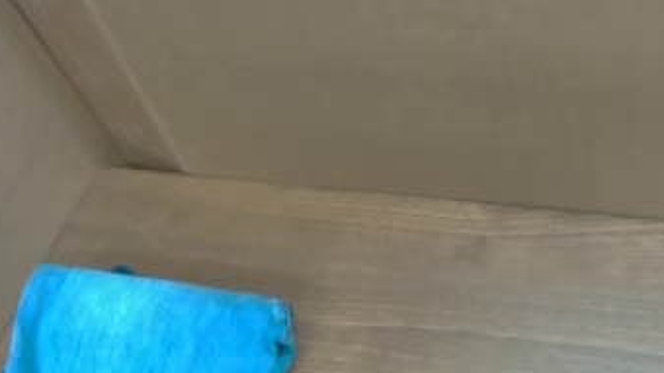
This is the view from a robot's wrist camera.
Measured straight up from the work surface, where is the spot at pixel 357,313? 0 mm
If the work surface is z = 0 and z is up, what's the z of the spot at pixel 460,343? 0 mm
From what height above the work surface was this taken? 605 mm
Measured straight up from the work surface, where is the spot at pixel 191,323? 100 mm
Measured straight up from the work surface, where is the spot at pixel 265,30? 240 mm
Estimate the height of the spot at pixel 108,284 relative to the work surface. 106 mm
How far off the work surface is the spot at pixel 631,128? 143 mm
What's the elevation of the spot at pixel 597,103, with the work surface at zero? 173 mm
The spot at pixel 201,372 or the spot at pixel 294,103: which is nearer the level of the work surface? the spot at pixel 201,372
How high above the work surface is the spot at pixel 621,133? 135 mm
